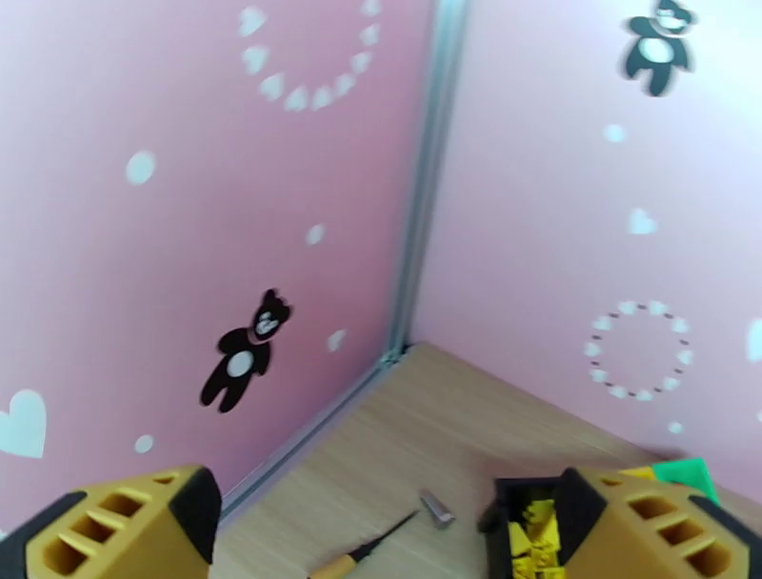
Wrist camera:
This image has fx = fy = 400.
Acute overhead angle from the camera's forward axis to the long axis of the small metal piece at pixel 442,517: 26°
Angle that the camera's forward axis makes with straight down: 56°
